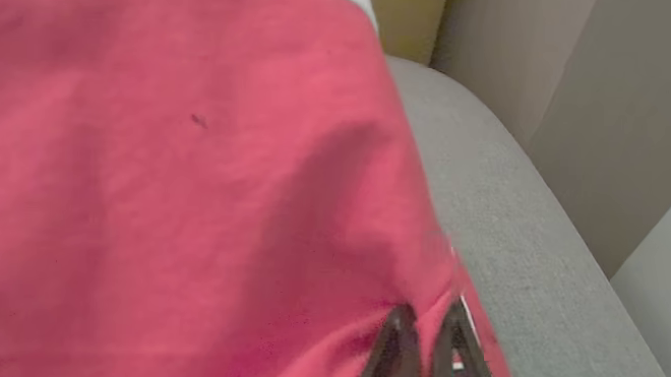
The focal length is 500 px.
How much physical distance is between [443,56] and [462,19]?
45 millimetres

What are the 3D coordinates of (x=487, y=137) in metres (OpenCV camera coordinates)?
(0.110, -0.037, 0.364)

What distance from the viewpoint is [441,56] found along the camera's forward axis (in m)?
0.531

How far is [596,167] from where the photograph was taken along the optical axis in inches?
16.98

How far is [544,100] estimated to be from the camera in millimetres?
389

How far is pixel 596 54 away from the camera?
363mm

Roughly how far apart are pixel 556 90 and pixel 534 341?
23.2cm

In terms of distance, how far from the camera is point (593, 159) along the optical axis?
1.396 ft

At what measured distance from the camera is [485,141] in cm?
35.8

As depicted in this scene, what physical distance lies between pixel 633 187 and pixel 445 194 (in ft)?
0.932

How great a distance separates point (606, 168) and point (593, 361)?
277 millimetres

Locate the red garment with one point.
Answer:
(73, 229)

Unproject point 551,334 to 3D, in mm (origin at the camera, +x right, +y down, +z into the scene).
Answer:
(102, 68, 220)

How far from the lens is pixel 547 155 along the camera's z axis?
0.413 m

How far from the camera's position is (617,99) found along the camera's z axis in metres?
0.389
